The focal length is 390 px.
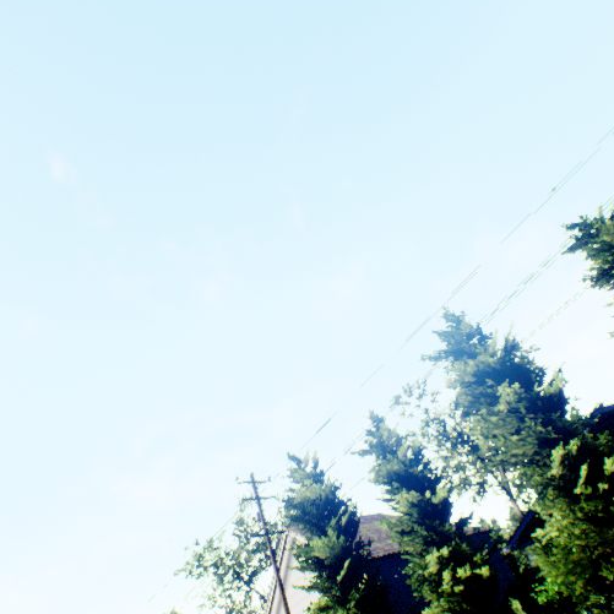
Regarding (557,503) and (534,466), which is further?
(534,466)

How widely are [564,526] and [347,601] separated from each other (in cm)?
1004

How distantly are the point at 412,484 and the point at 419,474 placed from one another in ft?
3.22

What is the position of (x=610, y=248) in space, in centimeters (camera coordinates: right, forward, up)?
(919, 1173, 172)

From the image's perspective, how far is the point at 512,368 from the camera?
42.6 feet

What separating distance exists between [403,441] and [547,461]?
5320 millimetres

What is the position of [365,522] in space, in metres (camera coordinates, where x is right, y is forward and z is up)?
(4.64, 29.59, -16.79)

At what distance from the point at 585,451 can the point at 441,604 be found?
6781mm

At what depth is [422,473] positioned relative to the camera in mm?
14409

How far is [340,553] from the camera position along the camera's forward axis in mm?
16827

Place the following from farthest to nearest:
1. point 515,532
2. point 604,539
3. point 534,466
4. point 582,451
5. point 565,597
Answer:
1. point 565,597
2. point 515,532
3. point 534,466
4. point 582,451
5. point 604,539

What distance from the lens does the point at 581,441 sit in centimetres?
1096

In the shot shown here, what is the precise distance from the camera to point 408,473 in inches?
589

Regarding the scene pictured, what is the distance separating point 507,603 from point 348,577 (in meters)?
7.35

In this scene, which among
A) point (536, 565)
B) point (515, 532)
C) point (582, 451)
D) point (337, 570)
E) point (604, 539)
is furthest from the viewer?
point (536, 565)

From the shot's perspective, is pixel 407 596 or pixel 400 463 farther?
pixel 407 596

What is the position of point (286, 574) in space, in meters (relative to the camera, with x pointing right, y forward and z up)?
(-1.34, 26.12, -18.35)

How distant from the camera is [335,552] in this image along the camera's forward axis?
55.1 ft

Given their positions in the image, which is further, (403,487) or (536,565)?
(536,565)

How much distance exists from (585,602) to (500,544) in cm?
6278

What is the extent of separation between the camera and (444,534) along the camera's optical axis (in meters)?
13.6

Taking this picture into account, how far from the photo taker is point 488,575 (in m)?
12.2

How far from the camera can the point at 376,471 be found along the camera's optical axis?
15.8m
